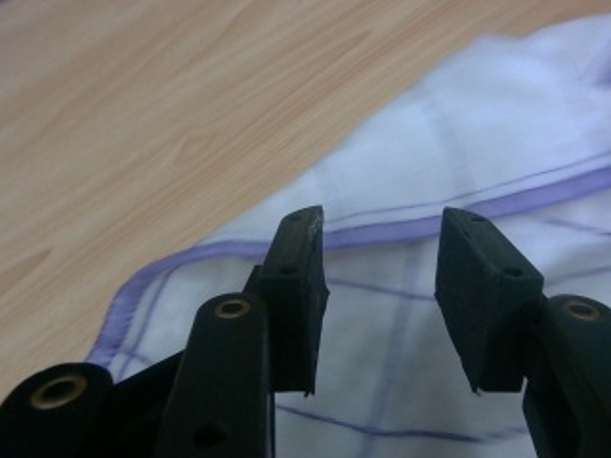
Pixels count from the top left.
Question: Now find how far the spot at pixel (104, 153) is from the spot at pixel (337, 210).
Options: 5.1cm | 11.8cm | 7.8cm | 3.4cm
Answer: 11.8cm

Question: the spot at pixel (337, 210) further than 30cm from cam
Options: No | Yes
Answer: No

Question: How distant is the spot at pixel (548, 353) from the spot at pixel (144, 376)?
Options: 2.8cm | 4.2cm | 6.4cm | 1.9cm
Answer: 6.4cm

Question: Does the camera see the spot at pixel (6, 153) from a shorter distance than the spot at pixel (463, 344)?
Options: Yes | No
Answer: No

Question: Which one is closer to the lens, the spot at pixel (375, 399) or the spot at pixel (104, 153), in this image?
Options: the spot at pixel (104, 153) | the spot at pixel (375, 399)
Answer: the spot at pixel (375, 399)

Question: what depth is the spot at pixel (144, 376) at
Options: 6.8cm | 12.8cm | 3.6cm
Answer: 6.8cm

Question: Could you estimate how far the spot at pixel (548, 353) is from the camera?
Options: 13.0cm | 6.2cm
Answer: 6.2cm

